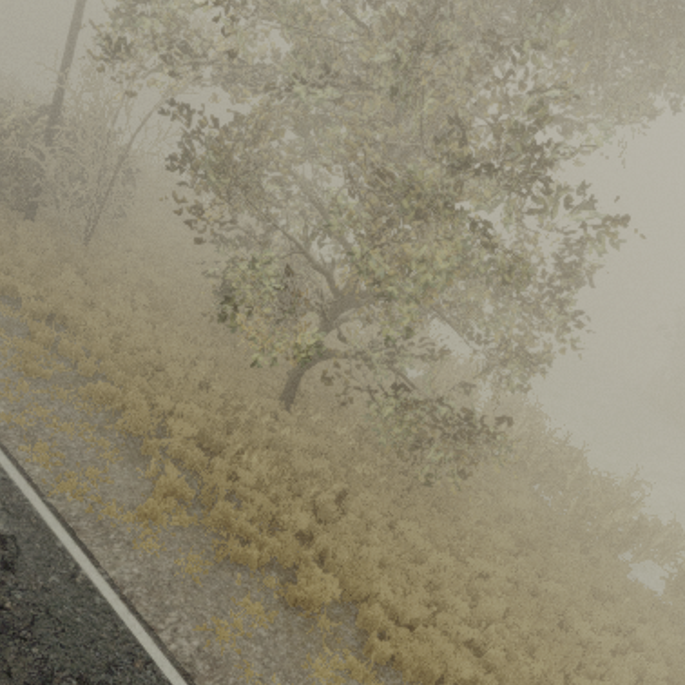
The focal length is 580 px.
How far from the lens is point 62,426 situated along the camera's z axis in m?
10.6

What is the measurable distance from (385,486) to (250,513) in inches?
168

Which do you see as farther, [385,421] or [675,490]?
[675,490]

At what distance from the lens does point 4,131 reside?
18531 mm

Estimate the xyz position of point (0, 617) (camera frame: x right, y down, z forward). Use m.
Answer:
(-4.11, 3.32, 6.55)

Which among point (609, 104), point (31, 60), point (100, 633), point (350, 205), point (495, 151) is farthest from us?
point (31, 60)

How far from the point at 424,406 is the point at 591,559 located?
6.43 meters

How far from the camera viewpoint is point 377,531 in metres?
11.6

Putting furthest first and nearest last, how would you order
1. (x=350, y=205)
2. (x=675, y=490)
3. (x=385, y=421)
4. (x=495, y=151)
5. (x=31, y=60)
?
(x=31, y=60) → (x=675, y=490) → (x=385, y=421) → (x=350, y=205) → (x=495, y=151)

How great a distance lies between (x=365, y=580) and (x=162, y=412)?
585 cm

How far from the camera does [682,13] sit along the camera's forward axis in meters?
10.2

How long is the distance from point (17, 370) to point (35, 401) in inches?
43.0

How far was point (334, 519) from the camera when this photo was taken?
38.9 feet

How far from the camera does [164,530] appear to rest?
9.35 meters

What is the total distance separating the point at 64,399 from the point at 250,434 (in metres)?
3.81

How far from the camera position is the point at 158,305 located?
17.4 metres

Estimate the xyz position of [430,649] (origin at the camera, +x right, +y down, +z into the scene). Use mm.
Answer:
(1372, 4804, 8394)

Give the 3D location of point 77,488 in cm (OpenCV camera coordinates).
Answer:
(-444, 249, 944)

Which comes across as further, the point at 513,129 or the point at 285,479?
the point at 285,479
